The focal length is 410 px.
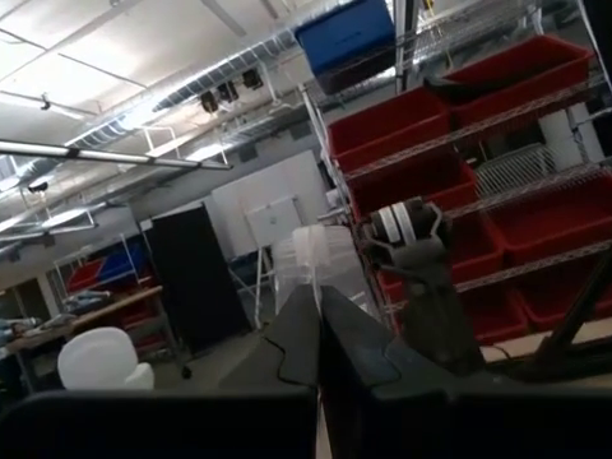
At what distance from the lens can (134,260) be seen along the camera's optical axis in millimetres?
4603

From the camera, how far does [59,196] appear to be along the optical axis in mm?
5005

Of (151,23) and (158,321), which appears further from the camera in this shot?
(158,321)

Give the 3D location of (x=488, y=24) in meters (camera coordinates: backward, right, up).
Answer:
(-3.904, 1.687, 1.892)

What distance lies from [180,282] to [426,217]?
168.62 inches

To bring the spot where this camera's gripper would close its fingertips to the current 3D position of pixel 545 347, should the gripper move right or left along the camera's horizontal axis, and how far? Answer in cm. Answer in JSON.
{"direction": "right", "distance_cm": 35.8}

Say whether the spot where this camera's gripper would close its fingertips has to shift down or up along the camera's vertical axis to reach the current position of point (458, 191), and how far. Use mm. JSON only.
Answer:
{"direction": "up", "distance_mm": 185}

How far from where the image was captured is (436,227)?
45.6 cm

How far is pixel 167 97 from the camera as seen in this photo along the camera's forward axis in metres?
4.008

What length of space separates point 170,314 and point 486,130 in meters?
3.568

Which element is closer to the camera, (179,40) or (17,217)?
(179,40)

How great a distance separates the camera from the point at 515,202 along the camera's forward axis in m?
1.964

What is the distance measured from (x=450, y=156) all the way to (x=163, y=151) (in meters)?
3.770

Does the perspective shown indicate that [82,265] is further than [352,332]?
Yes

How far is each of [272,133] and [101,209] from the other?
2.480m

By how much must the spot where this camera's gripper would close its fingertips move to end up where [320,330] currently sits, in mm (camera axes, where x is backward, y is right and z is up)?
(30, -1, 1)

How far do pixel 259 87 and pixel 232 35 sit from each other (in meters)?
0.801

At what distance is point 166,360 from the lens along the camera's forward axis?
4235 mm

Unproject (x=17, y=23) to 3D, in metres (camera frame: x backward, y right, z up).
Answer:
(-2.796, -2.052, 1.464)

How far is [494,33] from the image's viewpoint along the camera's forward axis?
3979mm

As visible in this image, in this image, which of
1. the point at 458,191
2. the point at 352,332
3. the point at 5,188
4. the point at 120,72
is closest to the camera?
the point at 352,332

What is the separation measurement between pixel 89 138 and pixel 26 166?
0.759m

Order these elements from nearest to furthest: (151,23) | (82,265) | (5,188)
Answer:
1. (151,23)
2. (5,188)
3. (82,265)

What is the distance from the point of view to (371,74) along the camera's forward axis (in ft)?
6.882

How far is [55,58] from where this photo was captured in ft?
10.701

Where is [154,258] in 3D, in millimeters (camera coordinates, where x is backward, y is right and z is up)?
(-4383, -1642, -312)

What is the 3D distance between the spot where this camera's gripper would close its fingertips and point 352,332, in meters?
0.035
